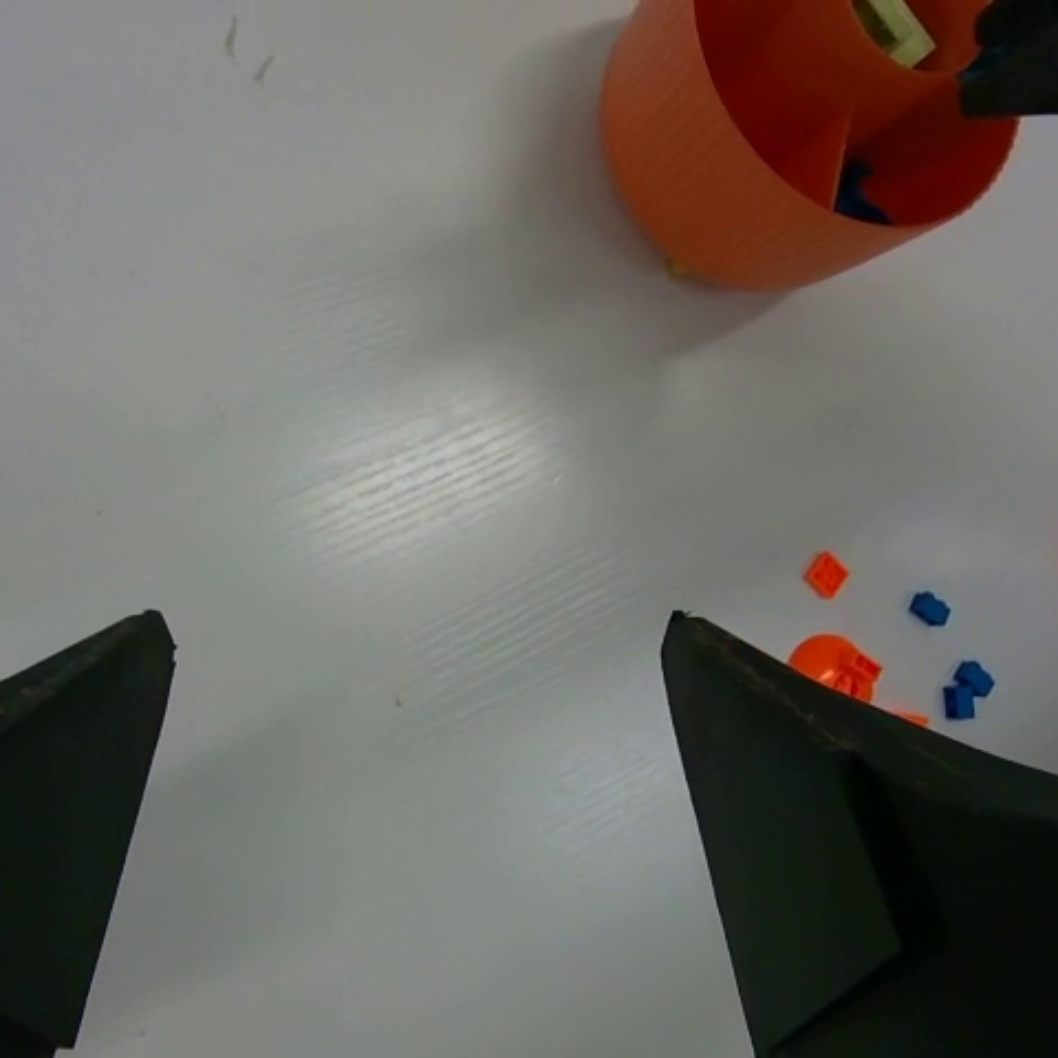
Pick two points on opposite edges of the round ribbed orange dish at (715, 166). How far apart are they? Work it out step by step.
Actual size ≈ 15.5 cm
Edge pixels: (605, 145), (1010, 145)
Apparent size = 1010 - 605 = 405 px
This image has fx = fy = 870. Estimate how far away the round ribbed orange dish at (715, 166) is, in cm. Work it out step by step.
Distance from the camera = focal length × actual size / apparent size = 870 × 15.5 / 405 = 33.3 cm
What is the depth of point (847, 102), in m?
0.31
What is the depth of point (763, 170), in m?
0.30
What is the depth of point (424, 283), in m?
0.36
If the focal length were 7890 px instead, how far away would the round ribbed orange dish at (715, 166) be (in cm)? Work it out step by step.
Distance from the camera = focal length × actual size / apparent size = 7890 × 15.5 / 405 = 302.0 cm
